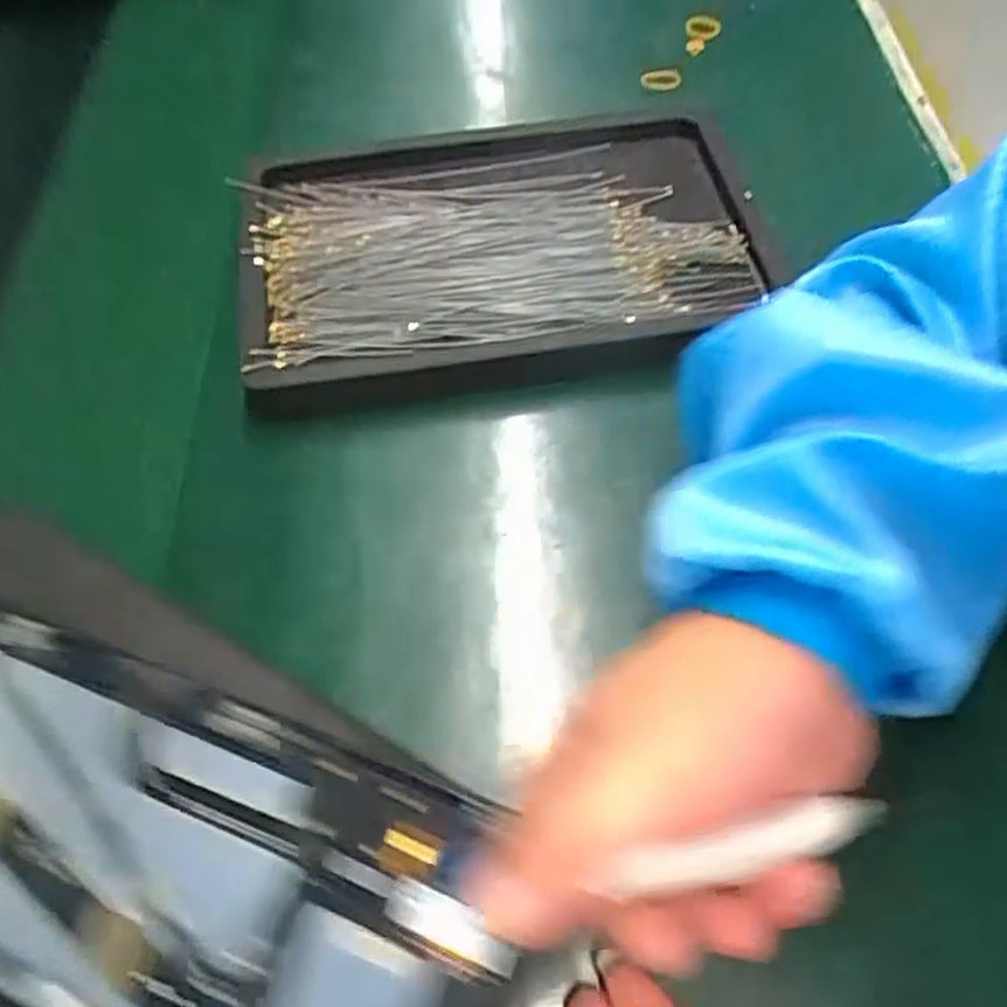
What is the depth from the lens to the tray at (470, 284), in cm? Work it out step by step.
Opposite edges: (240, 316), (761, 236)
True size parallel to the image plane ~ 25.9 cm
Apparent size = sqrt((761 - 240)**2 + (316 - 236)**2) = 527 px
Focal length ~ 800 px
Distance from the camera = focal length * true size / apparent size = 800 * 25.9 / 527 = 39.3 cm
